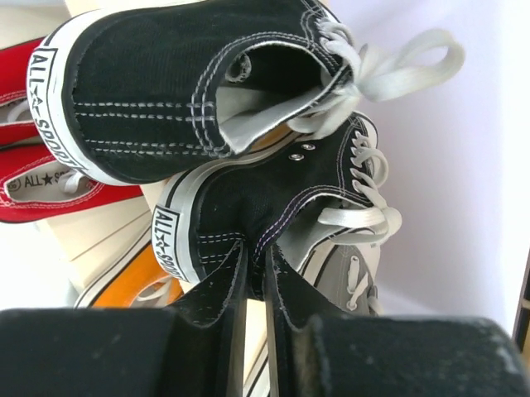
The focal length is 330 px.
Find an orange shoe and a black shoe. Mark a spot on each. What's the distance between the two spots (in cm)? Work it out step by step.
Orange shoe: at (135, 281), depth ≈ 34.1 cm
Black shoe: at (144, 94), depth ≈ 8.5 cm
Gap in the image plane ≈ 15.4 cm
Depth gap = 34.1 − 8.5 = 25.6 cm
Total distance = √(gap in the image plane² + depth gap²) = √(15.4² + 25.6²) = 29.9 cm
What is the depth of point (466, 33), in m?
0.34
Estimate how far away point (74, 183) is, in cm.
27.7
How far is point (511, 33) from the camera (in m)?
0.32
